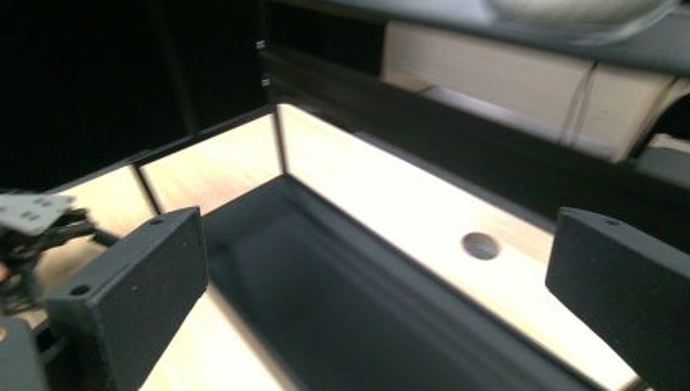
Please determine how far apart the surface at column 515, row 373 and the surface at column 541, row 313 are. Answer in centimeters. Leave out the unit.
8.7
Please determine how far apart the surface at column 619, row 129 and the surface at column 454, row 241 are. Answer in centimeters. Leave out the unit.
154.2
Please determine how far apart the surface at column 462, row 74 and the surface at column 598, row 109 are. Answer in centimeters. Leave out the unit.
59.8
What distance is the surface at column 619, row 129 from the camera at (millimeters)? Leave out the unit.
1535
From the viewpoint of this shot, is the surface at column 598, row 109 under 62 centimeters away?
nope
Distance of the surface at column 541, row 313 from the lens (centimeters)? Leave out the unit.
38.3
